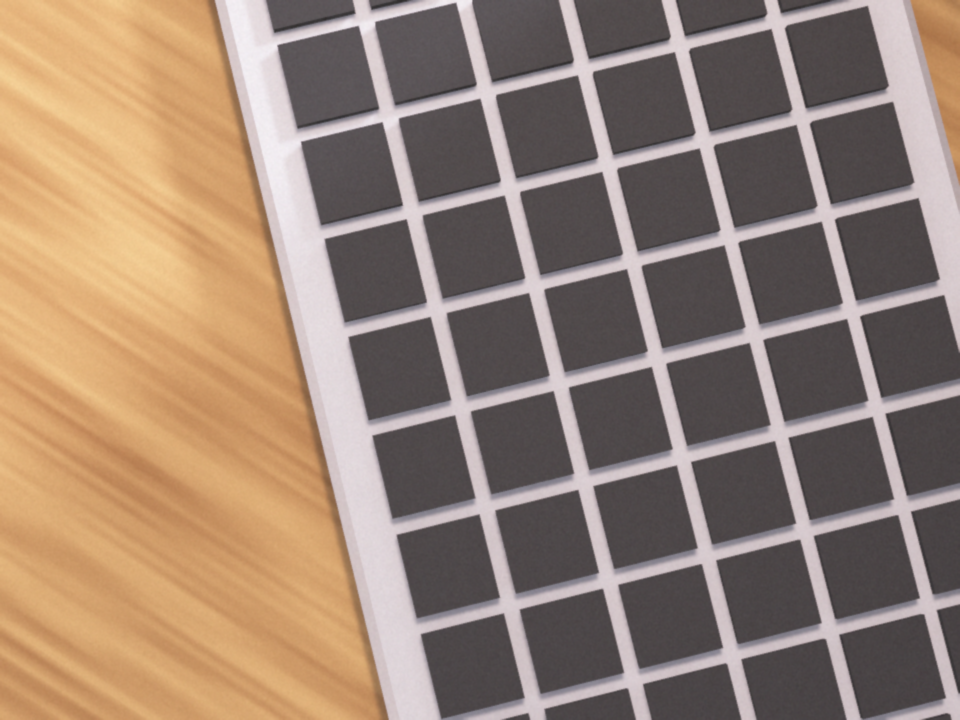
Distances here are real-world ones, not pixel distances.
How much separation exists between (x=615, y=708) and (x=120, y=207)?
0.446ft

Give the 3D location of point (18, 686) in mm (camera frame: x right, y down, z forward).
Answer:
(-88, 63, 419)

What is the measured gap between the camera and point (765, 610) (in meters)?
0.407

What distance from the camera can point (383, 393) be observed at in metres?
0.408

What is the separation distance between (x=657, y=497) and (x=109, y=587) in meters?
0.107

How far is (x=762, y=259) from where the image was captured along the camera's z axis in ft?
1.352

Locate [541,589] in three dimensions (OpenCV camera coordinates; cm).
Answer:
(1.2, 4.3, 40.9)

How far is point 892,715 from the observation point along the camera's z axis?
1.341 ft

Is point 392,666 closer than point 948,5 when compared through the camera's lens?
Yes

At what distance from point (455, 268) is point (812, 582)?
0.089 m

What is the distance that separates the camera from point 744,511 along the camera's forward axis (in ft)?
1.339

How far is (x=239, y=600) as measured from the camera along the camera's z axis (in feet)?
1.382

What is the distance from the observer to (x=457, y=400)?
41.1cm

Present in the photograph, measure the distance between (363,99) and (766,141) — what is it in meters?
0.077

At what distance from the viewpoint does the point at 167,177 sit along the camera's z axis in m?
0.428

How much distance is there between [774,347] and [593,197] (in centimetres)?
4.4

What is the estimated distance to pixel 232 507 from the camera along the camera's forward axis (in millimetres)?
423

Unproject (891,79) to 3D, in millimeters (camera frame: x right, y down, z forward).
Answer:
(79, -54, 418)

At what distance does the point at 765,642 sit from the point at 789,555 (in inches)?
0.67
